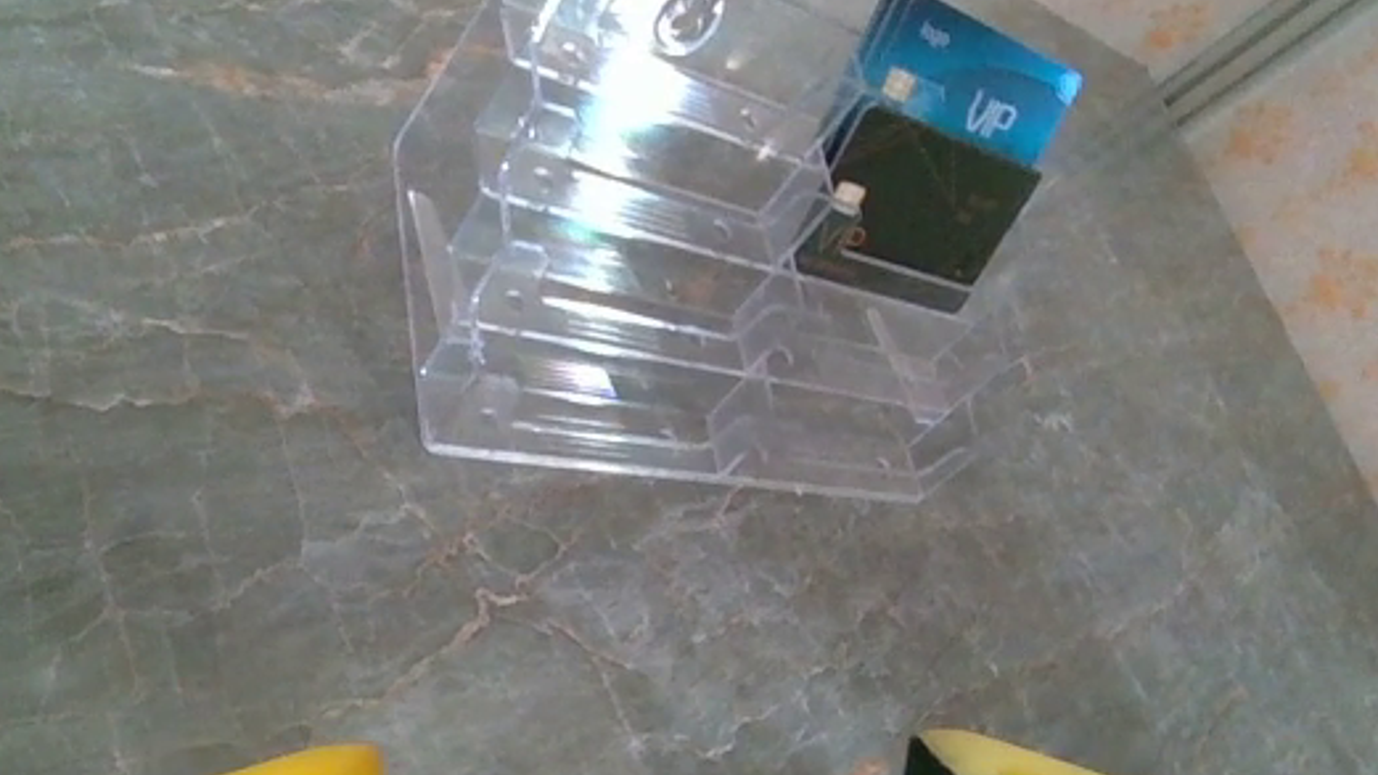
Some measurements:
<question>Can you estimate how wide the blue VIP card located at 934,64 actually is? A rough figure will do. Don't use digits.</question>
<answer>thirty-two millimetres</answer>
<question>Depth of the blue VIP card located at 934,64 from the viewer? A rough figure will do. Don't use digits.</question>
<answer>three hundred fourteen millimetres</answer>
